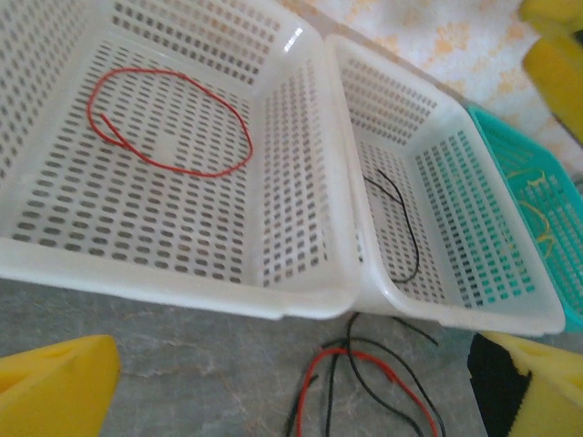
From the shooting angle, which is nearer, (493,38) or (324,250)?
(324,250)

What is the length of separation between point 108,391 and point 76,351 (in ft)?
0.060

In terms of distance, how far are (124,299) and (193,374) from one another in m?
0.075

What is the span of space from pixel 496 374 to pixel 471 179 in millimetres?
461

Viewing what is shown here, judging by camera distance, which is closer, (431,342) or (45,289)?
(45,289)

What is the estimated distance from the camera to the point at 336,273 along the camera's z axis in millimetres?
248

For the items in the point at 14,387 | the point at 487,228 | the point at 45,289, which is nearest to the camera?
the point at 14,387

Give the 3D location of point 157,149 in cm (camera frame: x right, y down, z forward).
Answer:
(-12.2, -6.6, 33.6)

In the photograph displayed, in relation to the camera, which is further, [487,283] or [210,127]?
[487,283]

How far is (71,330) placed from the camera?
0.777 feet

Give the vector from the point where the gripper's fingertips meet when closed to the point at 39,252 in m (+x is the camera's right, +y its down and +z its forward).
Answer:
(-0.111, -0.020, 0.064)

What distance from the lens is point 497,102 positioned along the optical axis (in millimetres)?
587

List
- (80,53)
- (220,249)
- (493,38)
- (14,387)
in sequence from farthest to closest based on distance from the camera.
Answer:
1. (493,38)
2. (80,53)
3. (220,249)
4. (14,387)

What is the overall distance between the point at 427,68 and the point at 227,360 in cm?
49.0

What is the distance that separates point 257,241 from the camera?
0.336 meters

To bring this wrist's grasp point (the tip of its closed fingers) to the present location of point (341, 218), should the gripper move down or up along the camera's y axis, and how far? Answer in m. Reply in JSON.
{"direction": "up", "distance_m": 0.035}

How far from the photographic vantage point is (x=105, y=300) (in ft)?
0.841

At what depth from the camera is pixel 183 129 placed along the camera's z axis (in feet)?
1.205

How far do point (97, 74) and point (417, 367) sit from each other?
44.0 cm

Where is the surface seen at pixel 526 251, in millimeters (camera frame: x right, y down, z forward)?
(276, 37, 408)

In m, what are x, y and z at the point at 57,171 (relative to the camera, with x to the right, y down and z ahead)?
(-0.180, -0.037, 0.279)

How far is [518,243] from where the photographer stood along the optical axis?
41.7cm

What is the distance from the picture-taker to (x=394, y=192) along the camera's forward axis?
508mm

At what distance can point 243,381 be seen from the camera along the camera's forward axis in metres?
0.278

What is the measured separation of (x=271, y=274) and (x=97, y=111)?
217 mm

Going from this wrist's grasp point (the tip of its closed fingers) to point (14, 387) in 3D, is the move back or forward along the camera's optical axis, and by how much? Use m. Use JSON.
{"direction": "back", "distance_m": 0.027}

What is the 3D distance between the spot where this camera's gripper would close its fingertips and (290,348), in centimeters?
23.1
